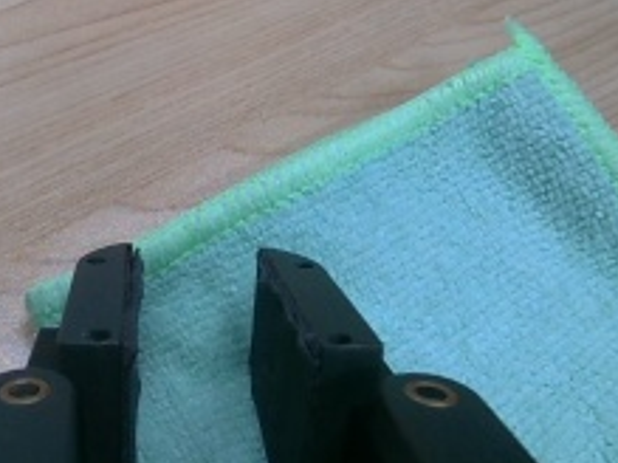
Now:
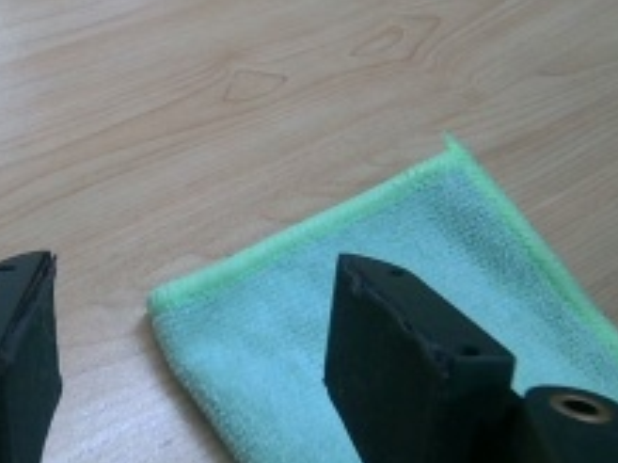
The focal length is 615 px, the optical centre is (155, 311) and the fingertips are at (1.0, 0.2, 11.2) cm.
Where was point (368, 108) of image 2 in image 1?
out of view
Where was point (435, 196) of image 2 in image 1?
[494, 119]
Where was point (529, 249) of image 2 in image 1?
out of view
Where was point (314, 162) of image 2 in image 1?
[306, 64]
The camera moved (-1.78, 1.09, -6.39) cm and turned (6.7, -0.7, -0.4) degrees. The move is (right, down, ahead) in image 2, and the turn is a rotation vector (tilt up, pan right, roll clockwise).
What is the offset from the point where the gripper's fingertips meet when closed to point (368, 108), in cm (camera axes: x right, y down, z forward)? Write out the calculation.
Same point in image 1: out of view, so can't triangulate
Estimated depth ~ 24.0 cm
Right of the camera = (x - centre x) * depth / focal length = (368 - 155) * 24.0 / 615 = 8.3 cm
Down from the camera = (y - centre y) * depth / focal length = (108 - 311) * 24.0 / 615 = -7.9 cm
From the fingertips = (right, down, depth) - fingertips = (8.3, -7.9, 24.0) - (1.0, 0.2, 11.2) = (7.3, -8.1, 12.8) cm
Between the fingers? no
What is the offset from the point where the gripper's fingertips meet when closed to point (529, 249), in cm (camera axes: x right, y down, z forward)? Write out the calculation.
Same point in image 1: out of view, so can't triangulate
Estimated depth ~ 18.7 cm
Right of the camera = (x - centre x) * depth / focal length = (529 - 155) * 18.7 / 615 = 11.4 cm
Down from the camera = (y - centre y) * depth / focal length = (249 - 311) * 18.7 / 615 = -1.9 cm
From the fingertips = (right, down, depth) - fingertips = (11.4, -1.9, 18.7) - (1.0, 0.2, 11.2) = (10.4, -2.1, 7.5) cm
Between the fingers? no
